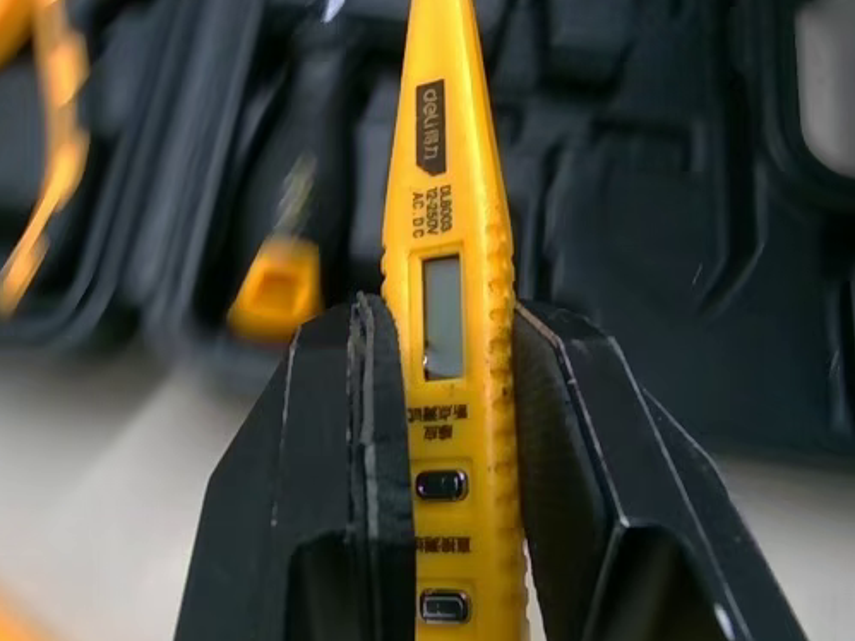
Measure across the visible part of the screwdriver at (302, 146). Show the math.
Real span ≈ 2.2 cm
Endpoints: (259, 143), (351, 150)
Span in pixels = sqrt((351 - 259)^2 + (150 - 143)^2) = 92 px
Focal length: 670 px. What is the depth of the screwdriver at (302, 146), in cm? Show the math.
Distance = focal length * real span / span in pixels = 670 * 2.2 / 92 = 16.0 cm
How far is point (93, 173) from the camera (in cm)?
15.7
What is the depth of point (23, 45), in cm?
17.2
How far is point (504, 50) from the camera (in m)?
0.180
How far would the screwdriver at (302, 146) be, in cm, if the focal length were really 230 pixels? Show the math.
Distance = focal length * real span / span in pixels = 230 * 2.2 / 92 = 5.5 cm
